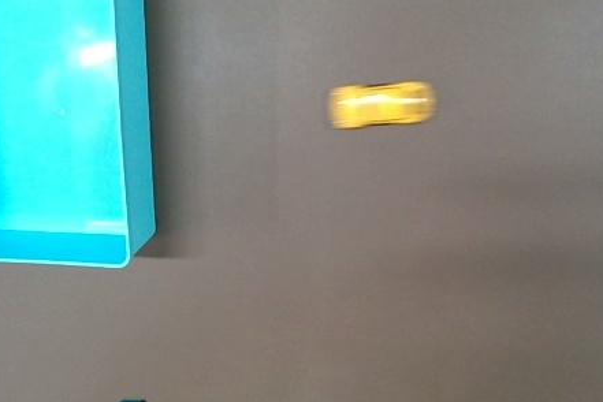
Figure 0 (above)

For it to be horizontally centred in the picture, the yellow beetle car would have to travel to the left.
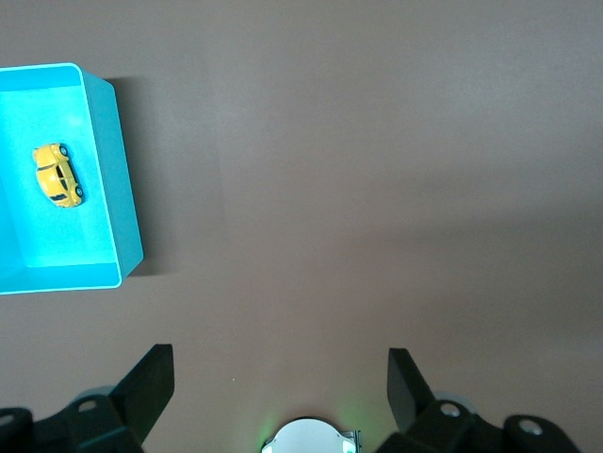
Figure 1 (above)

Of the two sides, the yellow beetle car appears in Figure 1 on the left.
